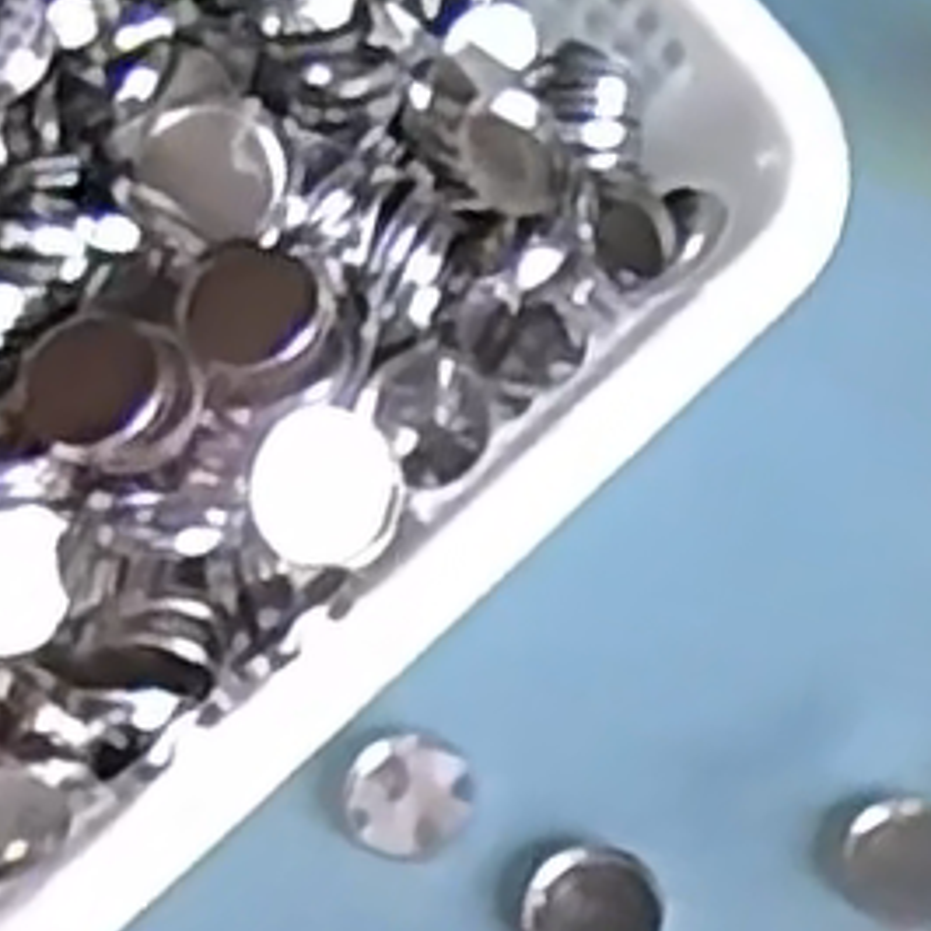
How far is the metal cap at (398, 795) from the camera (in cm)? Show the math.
Opposite edges: (337, 793), (475, 793)
Physical span ≈ 3.5 cm
Apparent span = 475 - 337 = 138 px
Focal length ≈ 2150 px
Distance from the camera = focal length * physical span / apparent span = 2150 * 3.5 / 138 = 54.5 cm
